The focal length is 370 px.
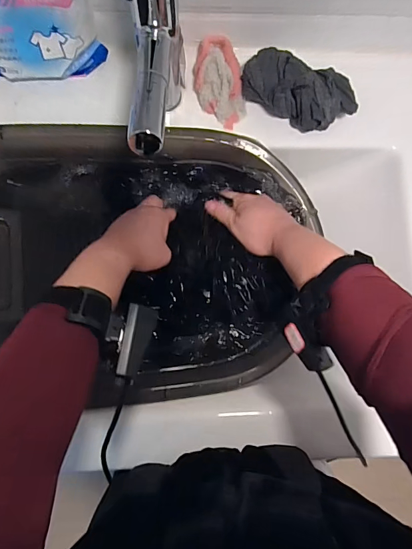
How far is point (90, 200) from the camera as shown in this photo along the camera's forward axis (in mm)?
475

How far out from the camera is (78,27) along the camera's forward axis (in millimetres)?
406

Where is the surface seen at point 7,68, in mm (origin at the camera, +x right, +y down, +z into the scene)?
(-235, -244, 436)

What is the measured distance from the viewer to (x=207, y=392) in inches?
18.04

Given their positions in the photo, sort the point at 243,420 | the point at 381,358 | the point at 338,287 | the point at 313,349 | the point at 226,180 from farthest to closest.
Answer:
the point at 226,180, the point at 243,420, the point at 313,349, the point at 338,287, the point at 381,358

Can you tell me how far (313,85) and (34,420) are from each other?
43.6 cm

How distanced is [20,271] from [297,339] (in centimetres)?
32.2

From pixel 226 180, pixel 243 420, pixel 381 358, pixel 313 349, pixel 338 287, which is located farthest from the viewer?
pixel 226 180

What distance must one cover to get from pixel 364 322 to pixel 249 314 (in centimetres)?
22.2

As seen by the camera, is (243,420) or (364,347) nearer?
(364,347)

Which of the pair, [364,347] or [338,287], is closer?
[364,347]

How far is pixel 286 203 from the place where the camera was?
0.485m

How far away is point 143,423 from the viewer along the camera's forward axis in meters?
0.420

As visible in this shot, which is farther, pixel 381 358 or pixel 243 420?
pixel 243 420

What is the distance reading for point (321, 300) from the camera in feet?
1.073

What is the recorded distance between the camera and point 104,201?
0.476 meters

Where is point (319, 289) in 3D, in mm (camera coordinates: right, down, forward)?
(101, 13, 334)

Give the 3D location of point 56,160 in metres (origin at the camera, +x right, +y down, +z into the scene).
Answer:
(-0.191, -0.147, 0.474)

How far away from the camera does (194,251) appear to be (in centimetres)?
44.4

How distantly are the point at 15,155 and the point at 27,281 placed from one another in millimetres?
170

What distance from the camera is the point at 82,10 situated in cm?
39.2

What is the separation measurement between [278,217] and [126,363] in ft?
0.752

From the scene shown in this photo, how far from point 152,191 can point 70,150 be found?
115 millimetres
